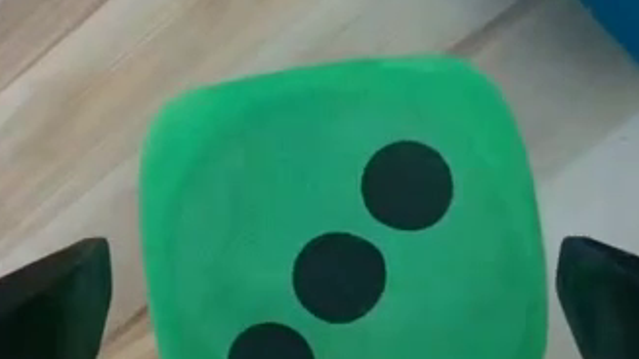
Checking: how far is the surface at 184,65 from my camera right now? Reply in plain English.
The surface at 184,65 appears at a camera distance of 19.9 centimeters.
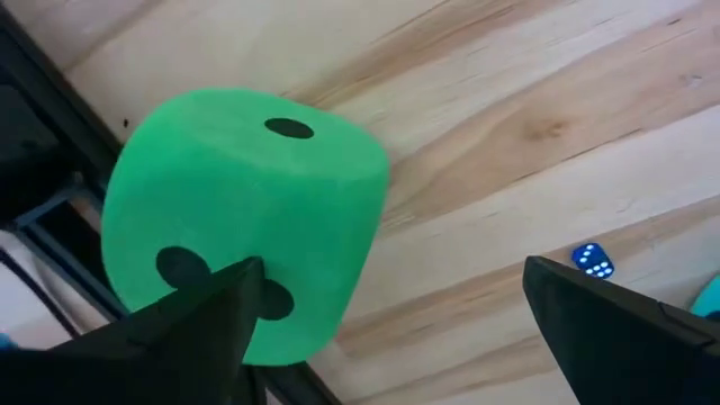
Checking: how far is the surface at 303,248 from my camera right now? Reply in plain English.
The surface at 303,248 appears at a camera distance of 10.3 centimeters.
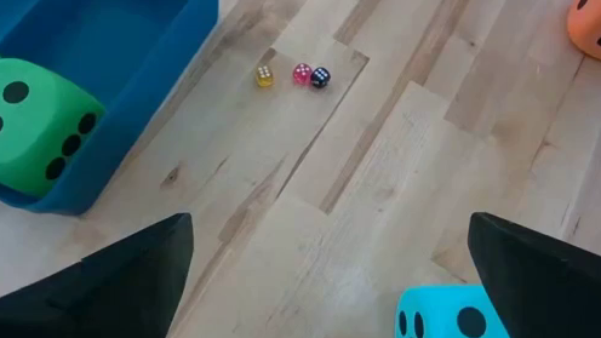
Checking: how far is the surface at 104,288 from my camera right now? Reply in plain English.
The surface at 104,288 appears at a camera distance of 6.6 centimeters.
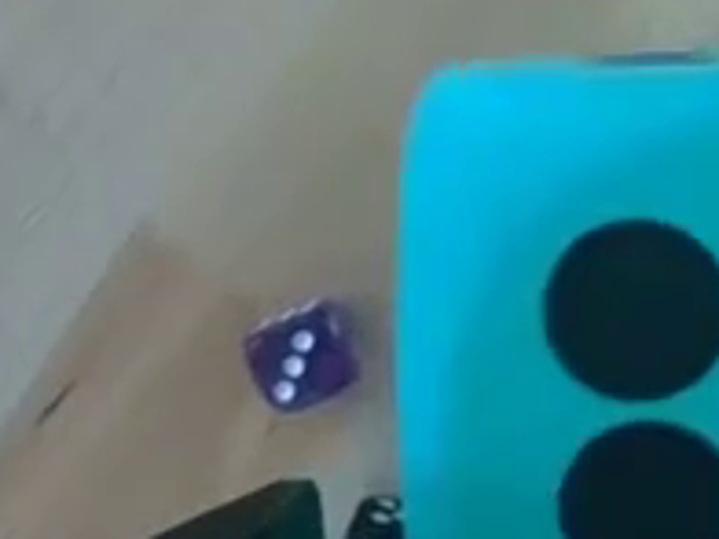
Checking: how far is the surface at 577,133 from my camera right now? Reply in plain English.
The surface at 577,133 appears at a camera distance of 10.4 centimeters.
